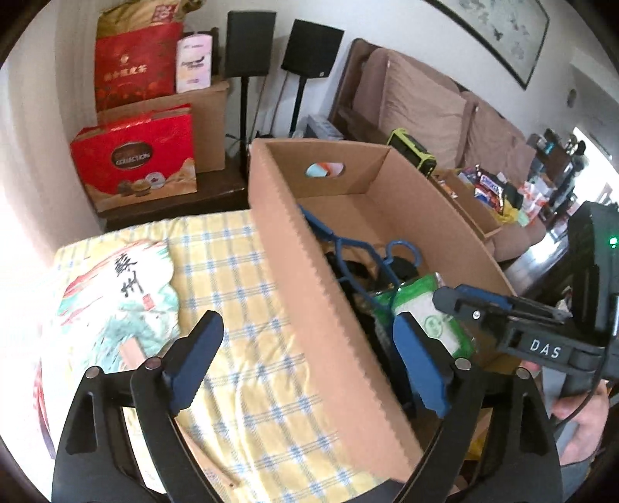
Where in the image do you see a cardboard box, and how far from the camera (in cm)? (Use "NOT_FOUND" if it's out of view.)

(309, 278), 19 cm

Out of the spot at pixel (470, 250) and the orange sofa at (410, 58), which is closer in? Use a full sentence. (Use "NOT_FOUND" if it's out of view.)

NOT_FOUND

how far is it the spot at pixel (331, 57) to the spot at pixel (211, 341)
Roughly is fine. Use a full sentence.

The spot at pixel (331, 57) and the spot at pixel (211, 341) are 96 cm apart.

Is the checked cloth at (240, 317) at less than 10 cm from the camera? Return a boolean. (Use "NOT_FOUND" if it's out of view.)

false

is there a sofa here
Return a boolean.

true

